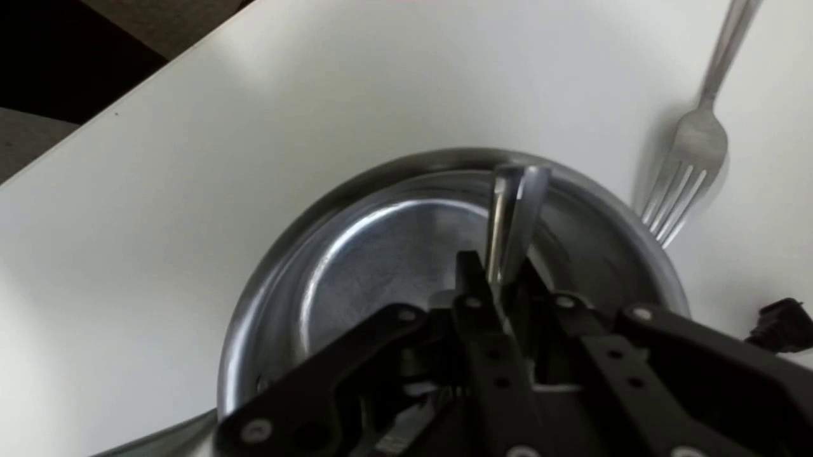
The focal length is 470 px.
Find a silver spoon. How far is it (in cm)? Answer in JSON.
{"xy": [516, 212], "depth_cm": 14.2}
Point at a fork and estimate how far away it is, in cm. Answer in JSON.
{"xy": [698, 139], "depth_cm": 22.7}
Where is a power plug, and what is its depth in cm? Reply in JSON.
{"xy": [785, 325], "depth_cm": 23.7}
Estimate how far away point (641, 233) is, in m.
0.163
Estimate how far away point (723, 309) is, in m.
0.248
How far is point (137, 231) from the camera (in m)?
0.214
